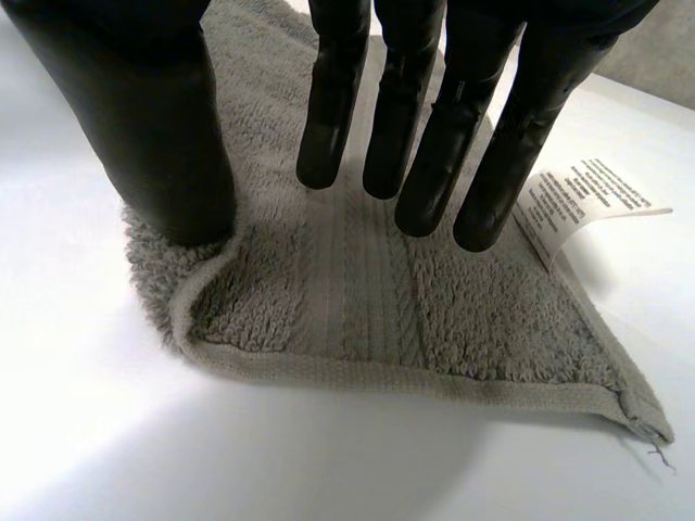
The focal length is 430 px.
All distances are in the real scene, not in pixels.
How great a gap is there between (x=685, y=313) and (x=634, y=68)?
0.500 metres

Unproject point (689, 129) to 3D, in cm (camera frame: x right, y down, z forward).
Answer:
(36.7, -13.5, 45.0)

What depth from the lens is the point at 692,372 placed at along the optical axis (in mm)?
176

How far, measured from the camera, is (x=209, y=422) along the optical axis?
0.121 meters

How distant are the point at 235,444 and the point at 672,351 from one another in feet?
0.605

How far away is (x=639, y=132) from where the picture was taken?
0.411 meters

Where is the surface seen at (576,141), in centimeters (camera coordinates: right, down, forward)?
(19.5, -9.7, 35.7)

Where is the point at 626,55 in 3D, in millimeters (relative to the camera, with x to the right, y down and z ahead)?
(372, -265, 559)

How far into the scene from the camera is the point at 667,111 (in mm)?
499

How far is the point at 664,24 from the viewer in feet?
1.714

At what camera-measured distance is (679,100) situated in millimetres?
534

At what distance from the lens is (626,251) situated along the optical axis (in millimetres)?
228

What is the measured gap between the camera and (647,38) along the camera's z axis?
21.17 inches

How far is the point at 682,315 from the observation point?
0.652 feet
